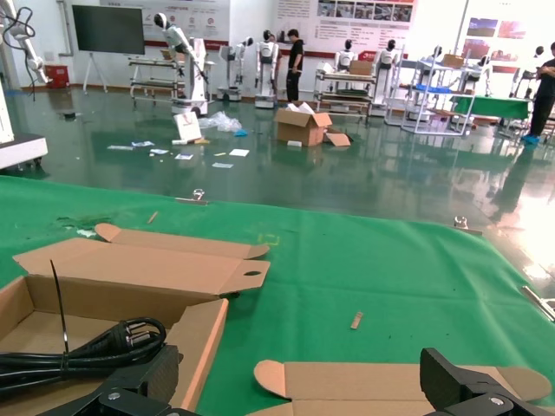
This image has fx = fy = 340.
* **plain lid position in the image:** (390, 381)
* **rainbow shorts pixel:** no rainbow shorts visible
